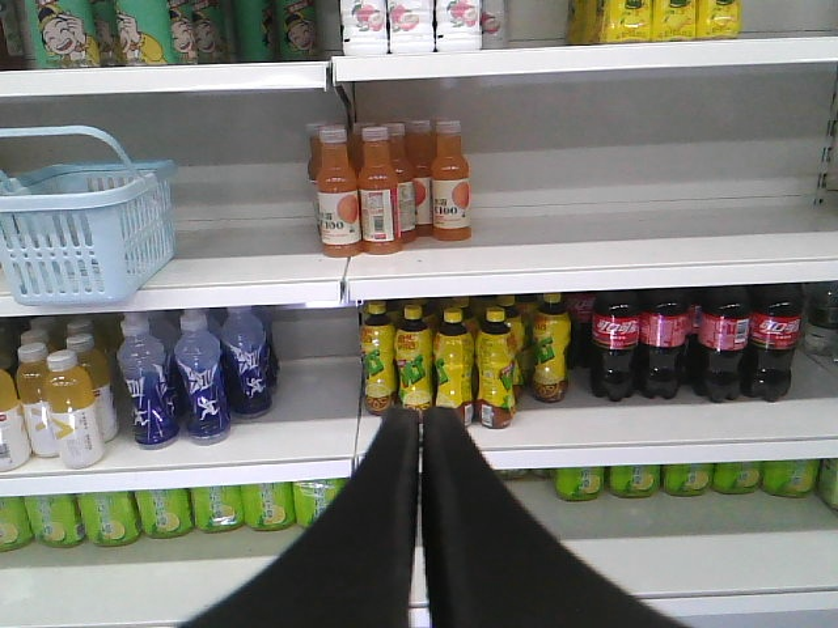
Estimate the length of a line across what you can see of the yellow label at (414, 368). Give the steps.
Real size ~ 4.8 cm
Endpoints: (398, 369), (431, 368)
Size in the image = sqrt((431 - 398)**2 + (369 - 368)**2) = 33 px
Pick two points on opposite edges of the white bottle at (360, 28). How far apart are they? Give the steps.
Real size ~ 5.1 cm
Endpoints: (343, 28), (385, 28)
Size in the image = 385 - 343 = 42 px
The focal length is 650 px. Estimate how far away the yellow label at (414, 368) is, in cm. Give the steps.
Depth = focal length * real size / size in the image = 650 * 4.8 / 33 = 94.5 cm
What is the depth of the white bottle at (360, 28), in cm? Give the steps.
Depth = focal length * real size / size in the image = 650 * 5.1 / 42 = 78.9 cm
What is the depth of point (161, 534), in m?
1.046
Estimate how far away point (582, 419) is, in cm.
110.4
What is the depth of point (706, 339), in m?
1.113
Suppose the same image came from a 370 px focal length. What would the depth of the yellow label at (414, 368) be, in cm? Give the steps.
Depth = focal length * real size / size in the image = 370 * 4.8 / 33 = 53.8 cm
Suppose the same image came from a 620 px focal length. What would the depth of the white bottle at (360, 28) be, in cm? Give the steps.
Depth = focal length * real size / size in the image = 620 * 5.1 / 42 = 75.3 cm
